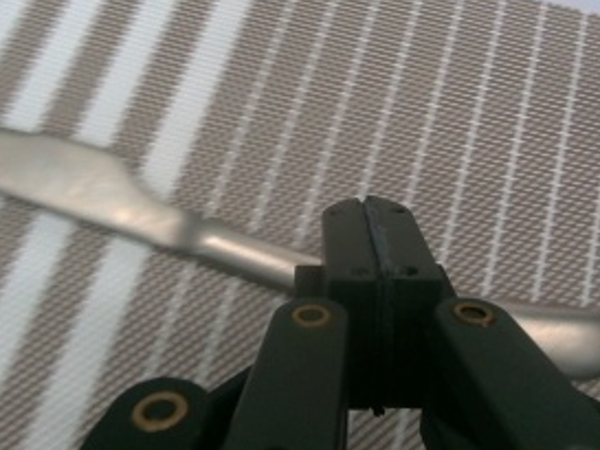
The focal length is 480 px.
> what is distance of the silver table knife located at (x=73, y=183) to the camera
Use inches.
5.3 inches.
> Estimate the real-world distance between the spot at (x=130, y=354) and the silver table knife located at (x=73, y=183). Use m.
Approximately 0.050 meters.
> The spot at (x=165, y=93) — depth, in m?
Approximately 0.142 meters.
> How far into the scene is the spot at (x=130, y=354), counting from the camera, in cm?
It's about 12.4 centimeters away.
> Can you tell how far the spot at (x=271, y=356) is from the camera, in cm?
The depth is 6.4 centimeters.
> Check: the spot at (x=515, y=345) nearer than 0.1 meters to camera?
Yes
